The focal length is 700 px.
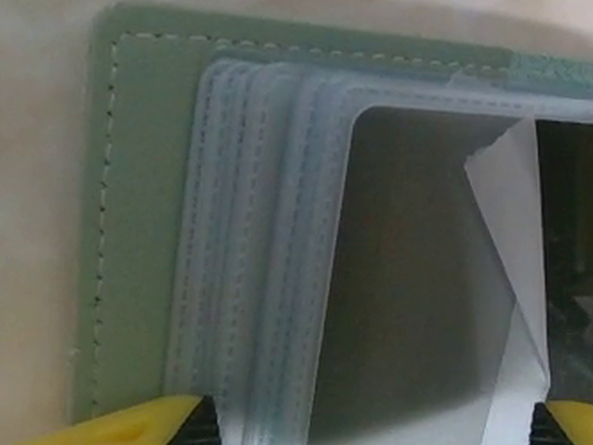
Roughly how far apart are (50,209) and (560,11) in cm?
8.1

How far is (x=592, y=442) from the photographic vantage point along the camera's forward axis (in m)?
0.075

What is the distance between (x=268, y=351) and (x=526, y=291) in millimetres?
40

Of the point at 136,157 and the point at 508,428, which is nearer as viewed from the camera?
the point at 136,157

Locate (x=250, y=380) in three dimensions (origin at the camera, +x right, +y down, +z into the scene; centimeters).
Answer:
(-0.6, 2.1, 9.6)

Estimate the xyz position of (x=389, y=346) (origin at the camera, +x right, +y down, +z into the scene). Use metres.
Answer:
(0.013, 0.017, 0.099)

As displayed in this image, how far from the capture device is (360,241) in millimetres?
92

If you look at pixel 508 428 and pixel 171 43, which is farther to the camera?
pixel 508 428

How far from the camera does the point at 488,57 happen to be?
10.5cm

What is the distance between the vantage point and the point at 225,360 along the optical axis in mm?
95

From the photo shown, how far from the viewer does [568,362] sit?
11.3cm

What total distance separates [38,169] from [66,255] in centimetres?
1.2

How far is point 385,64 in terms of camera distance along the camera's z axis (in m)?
0.099

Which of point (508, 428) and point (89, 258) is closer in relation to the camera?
point (89, 258)

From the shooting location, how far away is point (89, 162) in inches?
3.50

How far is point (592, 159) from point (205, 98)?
5.8 centimetres

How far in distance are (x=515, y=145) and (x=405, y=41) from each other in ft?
0.071

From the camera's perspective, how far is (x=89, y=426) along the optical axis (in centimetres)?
8.4

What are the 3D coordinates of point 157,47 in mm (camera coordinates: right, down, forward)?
(-17, -22, 87)

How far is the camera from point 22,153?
86 mm
